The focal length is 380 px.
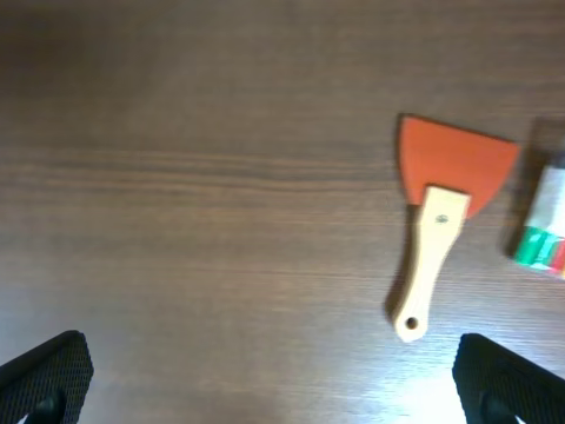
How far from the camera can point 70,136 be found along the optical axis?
0.337 meters

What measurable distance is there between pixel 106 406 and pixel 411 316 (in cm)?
28.4

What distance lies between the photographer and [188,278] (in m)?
0.338

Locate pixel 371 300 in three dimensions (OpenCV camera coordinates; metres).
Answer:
(0.077, 0.077, 0.335)

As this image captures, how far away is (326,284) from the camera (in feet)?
1.099

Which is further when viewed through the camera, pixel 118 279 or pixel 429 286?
pixel 118 279

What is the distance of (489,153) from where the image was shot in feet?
1.058

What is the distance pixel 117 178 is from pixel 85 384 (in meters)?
0.273

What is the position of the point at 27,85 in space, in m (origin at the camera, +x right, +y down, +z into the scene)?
(-0.233, -0.116, 0.337)

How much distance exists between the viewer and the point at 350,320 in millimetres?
336

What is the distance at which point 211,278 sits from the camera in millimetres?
337

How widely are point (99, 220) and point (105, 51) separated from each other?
0.153 m

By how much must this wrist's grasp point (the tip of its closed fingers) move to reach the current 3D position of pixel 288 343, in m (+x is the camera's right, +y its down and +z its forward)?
(0.009, 0.081, 0.242)

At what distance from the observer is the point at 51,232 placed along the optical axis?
1.114 ft

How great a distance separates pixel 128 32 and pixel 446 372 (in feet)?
1.345

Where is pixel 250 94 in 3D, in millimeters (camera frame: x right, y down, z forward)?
(-29, -102, 333)

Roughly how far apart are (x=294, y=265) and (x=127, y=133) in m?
0.189

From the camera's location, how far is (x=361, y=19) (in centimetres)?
32.9

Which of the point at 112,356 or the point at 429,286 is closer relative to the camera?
the point at 429,286

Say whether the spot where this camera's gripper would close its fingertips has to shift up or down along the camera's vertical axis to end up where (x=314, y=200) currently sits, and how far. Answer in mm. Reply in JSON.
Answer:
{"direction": "up", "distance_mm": 44}

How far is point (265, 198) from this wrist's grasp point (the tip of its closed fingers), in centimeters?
24.4

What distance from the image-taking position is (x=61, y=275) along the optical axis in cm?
34.0

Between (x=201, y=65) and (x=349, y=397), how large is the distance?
320 millimetres

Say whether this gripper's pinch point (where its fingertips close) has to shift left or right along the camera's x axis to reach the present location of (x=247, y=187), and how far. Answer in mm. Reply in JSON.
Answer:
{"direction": "left", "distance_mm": 27}
